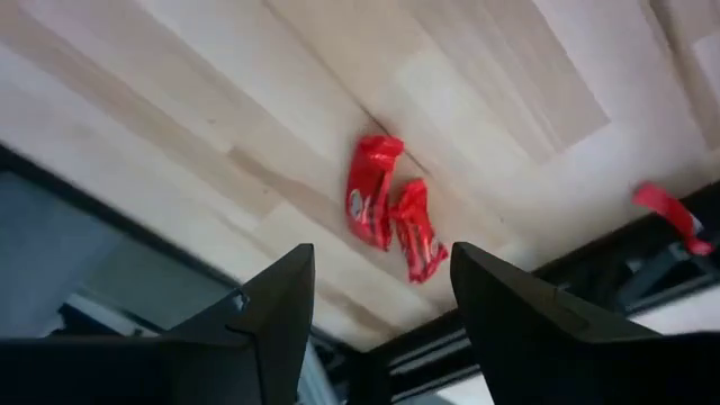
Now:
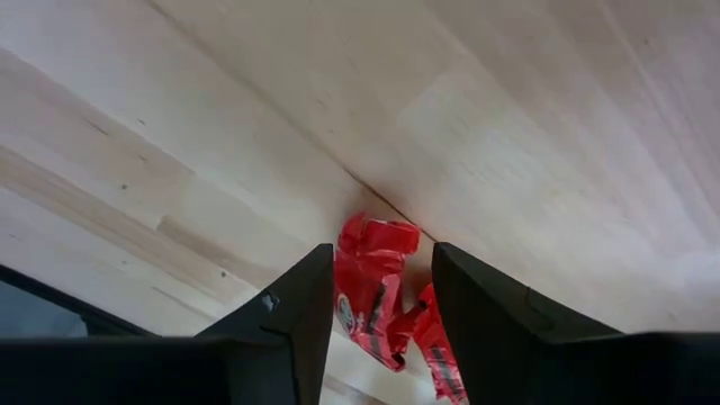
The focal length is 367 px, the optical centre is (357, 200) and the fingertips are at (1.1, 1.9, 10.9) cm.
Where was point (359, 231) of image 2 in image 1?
[370, 142]
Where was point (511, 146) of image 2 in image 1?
[454, 95]
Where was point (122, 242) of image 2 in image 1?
[195, 168]
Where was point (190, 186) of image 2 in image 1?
[257, 119]
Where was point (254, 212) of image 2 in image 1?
[299, 136]
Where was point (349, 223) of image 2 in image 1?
[361, 138]
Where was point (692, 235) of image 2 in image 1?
[548, 147]
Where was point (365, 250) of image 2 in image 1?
[372, 153]
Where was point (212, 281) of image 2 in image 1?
[255, 199]
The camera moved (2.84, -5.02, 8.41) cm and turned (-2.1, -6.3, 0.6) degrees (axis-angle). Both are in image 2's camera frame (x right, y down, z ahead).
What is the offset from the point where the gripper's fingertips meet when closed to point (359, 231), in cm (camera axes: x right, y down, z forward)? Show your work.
In image 1: (370, 142)
Lens distortion: small
With the camera's turn undone = (370, 142) rotated by (2.1, 6.3, -0.6) degrees = (410, 127)
Parallax in y = 127 - 231 = -104 px
Pixels from centre = 127 - 200 = -73 px
Depth = (focal length * move down - pixels from centre * move ahead) / parallax = (367 * (-5.02) - (-73) * 8.41) / (-104) = (-1842.34 - (-613.93)) / (-104) = -1228.41 / (-104) = 11.8 cm
Right of the camera = (x - centre x) * depth / focal length = (359 - 357) * 11.8 / 367 = 0.1 cm
Down from the camera = (y - centre y) * depth / focal length = (231 - 200) * 11.8 / 367 = 1.0 cm
Offset = (right, down, depth) - fingertips = (0.1, 1.0, 11.8) - (1.1, 1.9, 10.9) = (-1.0, -0.9, 0.9) cm
If I closed now, would that point be between the fingertips? maybe
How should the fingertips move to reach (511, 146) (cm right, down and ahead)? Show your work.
In image 1: (454, 95)
Lens distortion: small
With the camera's turn undone = (454, 95) rotated by (2.1, 6.3, -0.6) degrees = (499, 75)
Parallax in y = 75 - 146 = -71 px
Pixels from centre = 75 - 200 = -125 px
Depth = (focal length * move down - pixels from centre * move ahead) / parallax = (367 * (-5.02) - (-125) * 8.41) / (-71) = (-1842.34 - (-1051.25)) / (-71) = -791.09 / (-71) = 11.1 cm
Right of the camera = (x - centre x) * depth / focal length = (511 - 357) * 11.1 / 367 = 4.7 cm
Down from the camera = (y - centre y) * depth / focal length = (146 - 200) * 11.1 / 367 = -1.6 cm
Offset = (right, down, depth) - fingertips = (4.7, -1.6, 11.1) - (1.1, 1.9, 10.9) = (3.6, -3.5, 0.2) cm
If I closed now, would that point be between the fingertips? no
